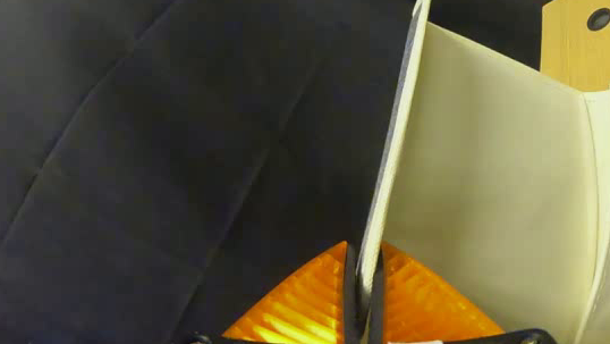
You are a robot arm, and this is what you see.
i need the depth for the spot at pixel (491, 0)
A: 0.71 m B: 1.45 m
A: 0.71 m
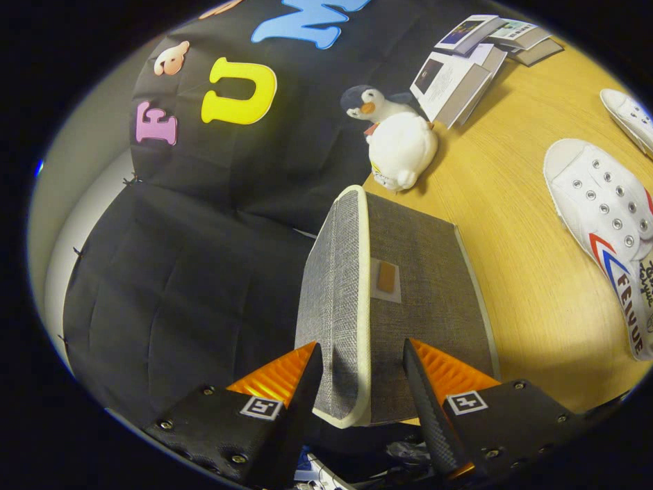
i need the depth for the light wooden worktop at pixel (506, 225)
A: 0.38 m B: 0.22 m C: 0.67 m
B: 0.22 m
